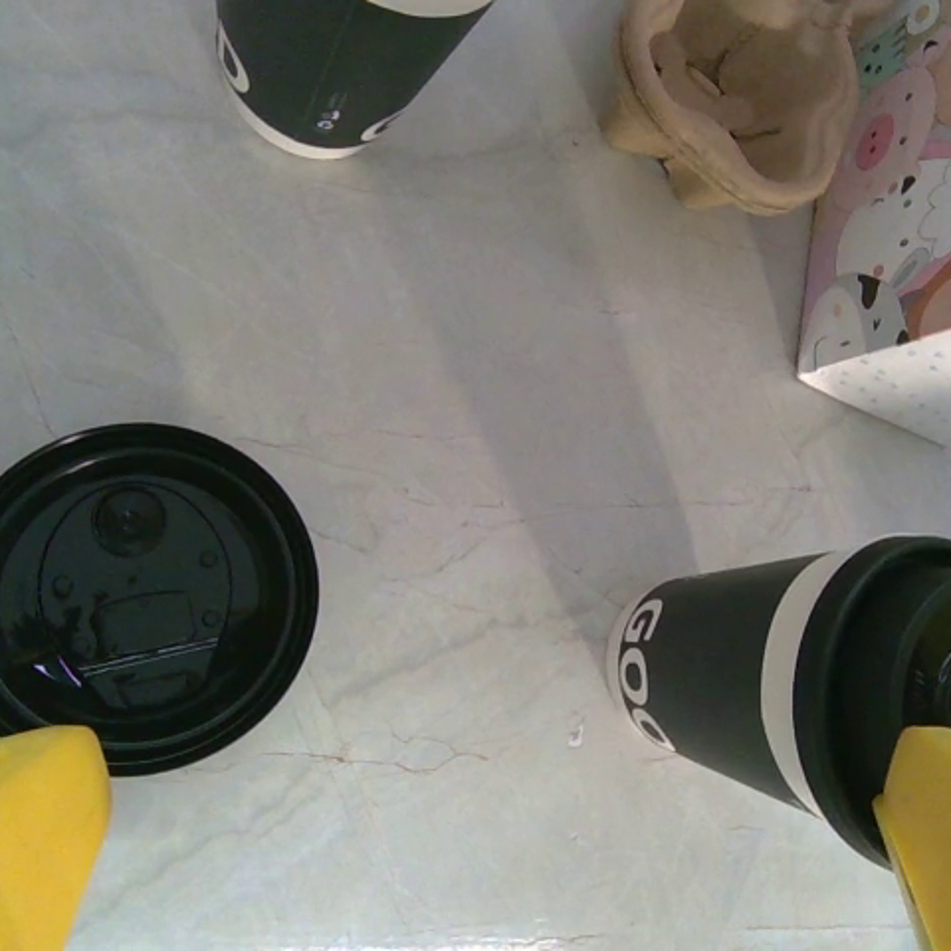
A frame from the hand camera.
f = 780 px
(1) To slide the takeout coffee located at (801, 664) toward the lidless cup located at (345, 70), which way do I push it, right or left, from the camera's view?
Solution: Left
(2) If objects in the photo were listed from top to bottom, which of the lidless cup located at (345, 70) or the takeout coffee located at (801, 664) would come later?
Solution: The takeout coffee
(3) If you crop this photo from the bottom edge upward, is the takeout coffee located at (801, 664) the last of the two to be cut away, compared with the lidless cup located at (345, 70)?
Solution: No
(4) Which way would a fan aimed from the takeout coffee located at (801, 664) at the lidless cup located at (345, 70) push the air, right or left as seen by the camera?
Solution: Left
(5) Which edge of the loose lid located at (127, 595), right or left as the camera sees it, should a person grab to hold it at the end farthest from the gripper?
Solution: Left
